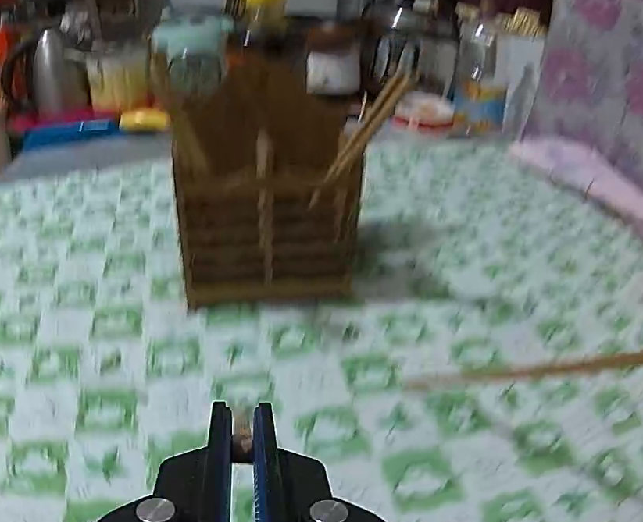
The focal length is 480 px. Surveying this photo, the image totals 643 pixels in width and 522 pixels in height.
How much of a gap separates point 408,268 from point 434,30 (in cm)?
79.7

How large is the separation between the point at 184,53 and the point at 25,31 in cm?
144.2

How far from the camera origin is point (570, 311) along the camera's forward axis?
431 mm

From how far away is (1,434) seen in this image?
0.250 m

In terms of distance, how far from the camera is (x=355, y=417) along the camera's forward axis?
306 mm

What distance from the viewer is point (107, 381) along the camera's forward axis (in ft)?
1.013

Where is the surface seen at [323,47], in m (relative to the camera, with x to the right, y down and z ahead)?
(0.017, -0.471, 0.988)

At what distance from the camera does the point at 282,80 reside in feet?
1.236

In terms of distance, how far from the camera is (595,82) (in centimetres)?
72.4

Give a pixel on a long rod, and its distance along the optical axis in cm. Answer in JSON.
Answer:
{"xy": [537, 369], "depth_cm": 35.7}

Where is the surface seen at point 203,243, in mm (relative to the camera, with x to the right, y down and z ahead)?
(-92, -14, 369)

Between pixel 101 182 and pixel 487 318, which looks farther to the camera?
pixel 101 182

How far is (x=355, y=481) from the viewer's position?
0.860 feet

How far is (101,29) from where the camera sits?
1871 millimetres

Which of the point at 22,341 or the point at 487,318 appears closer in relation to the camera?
the point at 22,341

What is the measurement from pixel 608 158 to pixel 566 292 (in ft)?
1.448

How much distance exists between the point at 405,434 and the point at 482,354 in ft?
0.370

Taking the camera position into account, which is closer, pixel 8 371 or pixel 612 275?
pixel 8 371
